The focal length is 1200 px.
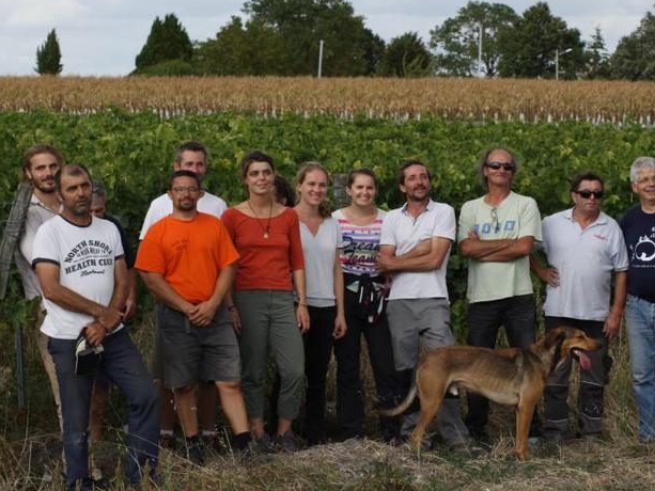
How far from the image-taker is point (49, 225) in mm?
6573

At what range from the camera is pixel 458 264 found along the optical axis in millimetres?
8817

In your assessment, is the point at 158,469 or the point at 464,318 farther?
the point at 464,318

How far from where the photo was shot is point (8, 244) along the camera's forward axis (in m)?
7.24

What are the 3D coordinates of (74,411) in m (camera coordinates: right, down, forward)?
(-1.39, 0.91, 6.62)

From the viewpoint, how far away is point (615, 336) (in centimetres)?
919

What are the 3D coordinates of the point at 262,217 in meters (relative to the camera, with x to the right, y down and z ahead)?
(-0.41, -0.18, 7.53)

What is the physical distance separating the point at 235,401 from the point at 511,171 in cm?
238

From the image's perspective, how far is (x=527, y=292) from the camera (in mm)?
7983

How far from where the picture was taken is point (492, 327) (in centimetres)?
806

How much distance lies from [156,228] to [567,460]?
113 inches

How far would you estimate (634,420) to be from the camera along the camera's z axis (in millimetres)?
8235

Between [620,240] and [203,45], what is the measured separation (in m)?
73.6

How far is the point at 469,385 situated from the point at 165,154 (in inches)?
140

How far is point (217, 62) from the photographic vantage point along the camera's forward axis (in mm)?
77657

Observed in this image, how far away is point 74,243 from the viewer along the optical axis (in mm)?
6595

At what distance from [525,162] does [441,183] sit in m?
1.48

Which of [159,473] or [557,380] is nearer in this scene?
[159,473]

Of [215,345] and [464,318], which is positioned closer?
[215,345]

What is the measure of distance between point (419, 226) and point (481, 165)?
2.19 ft

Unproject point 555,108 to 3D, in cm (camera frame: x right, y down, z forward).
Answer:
(812, -490, 4284)
